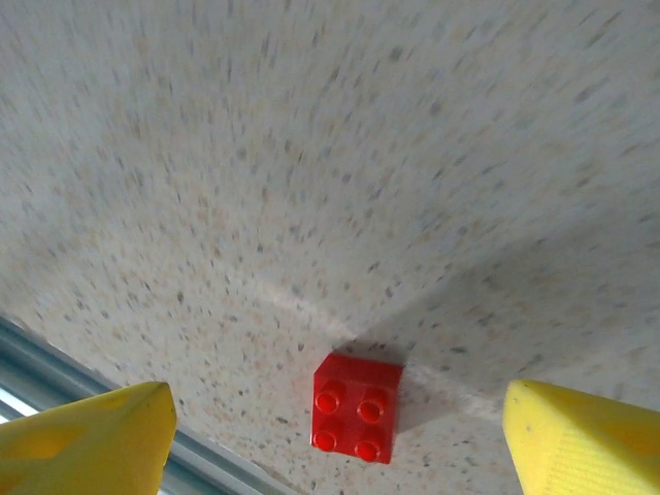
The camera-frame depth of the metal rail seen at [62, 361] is 8.7 inches.
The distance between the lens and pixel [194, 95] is 6.6 inches.
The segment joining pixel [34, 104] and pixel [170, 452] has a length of 7.3 inches.
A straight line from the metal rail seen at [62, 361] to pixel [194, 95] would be 6.4 inches long.
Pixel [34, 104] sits 7.6 inches from the camera.
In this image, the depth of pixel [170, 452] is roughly 8.2 inches.
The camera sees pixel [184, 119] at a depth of 6.7 inches.
